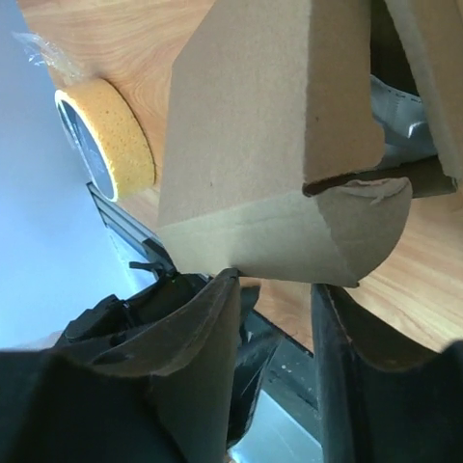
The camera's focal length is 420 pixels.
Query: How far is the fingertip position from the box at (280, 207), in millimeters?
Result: 47 mm
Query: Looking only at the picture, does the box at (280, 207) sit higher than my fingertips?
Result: yes
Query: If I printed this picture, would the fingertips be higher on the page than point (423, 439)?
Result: yes
